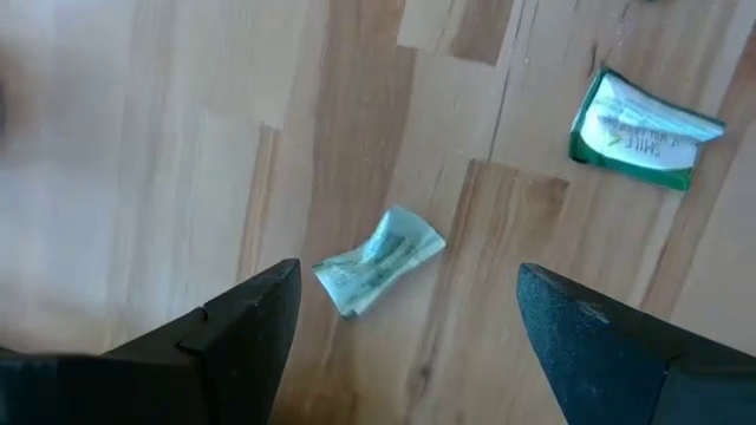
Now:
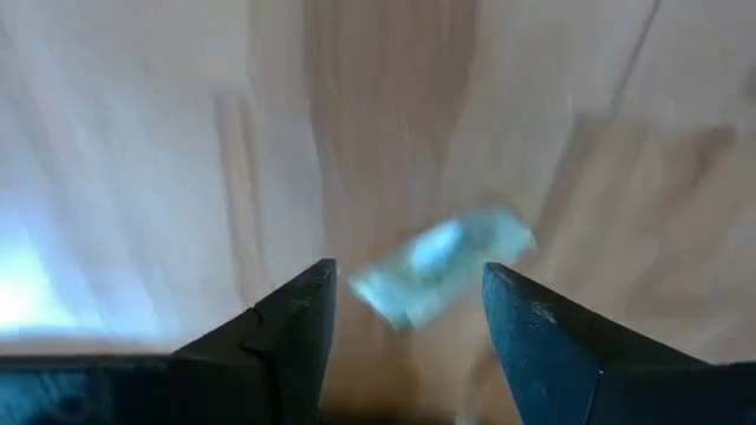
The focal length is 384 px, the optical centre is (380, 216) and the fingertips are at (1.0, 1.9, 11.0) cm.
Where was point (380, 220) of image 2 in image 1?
[344, 225]
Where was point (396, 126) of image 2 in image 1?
[362, 160]
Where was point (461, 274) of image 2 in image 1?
[397, 272]
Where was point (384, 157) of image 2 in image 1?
[352, 179]
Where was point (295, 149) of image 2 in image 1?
[300, 167]
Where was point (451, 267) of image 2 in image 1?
[391, 265]
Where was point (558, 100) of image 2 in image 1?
[455, 150]
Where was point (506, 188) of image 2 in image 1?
[428, 208]
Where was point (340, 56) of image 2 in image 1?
[336, 111]
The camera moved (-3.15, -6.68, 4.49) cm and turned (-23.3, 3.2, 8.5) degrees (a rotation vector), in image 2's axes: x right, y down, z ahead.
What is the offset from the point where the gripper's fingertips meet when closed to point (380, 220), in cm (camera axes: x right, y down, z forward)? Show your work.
In image 1: (344, 225)
Lens distortion: small
With the camera's turn undone = (344, 225) rotated by (23.3, -3.2, -8.5) degrees = (308, 69)
Disparity in y = 69 - 220 = -151 px
Pixels from centre = 69 - 216 = -147 px
Depth = (focal length · move down - pixels from centre · move ahead) / disparity = (384 · (-6.68) - (-147) · 4.49) / (-151) = (-2565.12 - (-660.03)) / (-151) = -1905.09 / (-151) = 12.6 cm
Right of the camera = (x - centre x) · depth / focal length = (380 - 380) · 12.6 / 384 = 0.0 cm
Down from the camera = (y - centre y) · depth / focal length = (220 - 216) · 12.6 / 384 = 0.1 cm
Offset = (right, down, depth) - fingertips = (0.0, 0.1, 12.6) - (1.0, 1.9, 11.0) = (-1.0, -1.8, 1.6) cm
Between the fingers? no
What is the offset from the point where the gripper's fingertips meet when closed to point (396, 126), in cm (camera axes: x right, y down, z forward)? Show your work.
In image 1: (362, 160)
Lens distortion: small
With the camera's turn undone = (362, 160) rotated by (23.3, -3.2, -8.5) degrees = (313, -14)
Disparity in y = -14 - 126 = -140 px
Pixels from centre = -14 - 216 = -230 px
Depth = (focal length · move down - pixels from centre · move ahead) / disparity = (384 · (-6.68) - (-230) · 4.49) / (-140) = (-2565.12 - (-1032.7)) / (-140) = -1532.42 / (-140) = 10.9 cm
Right of the camera = (x - centre x) · depth / focal length = (396 - 380) · 10.9 / 384 = 0.5 cm
Down from the camera = (y - centre y) · depth / focal length = (126 - 216) · 10.9 / 384 = -2.6 cm
Offset = (right, down, depth) - fingertips = (0.5, -2.6, 10.9) - (1.0, 1.9, 11.0) = (-0.5, -4.5, -0.1) cm
Between the fingers? no
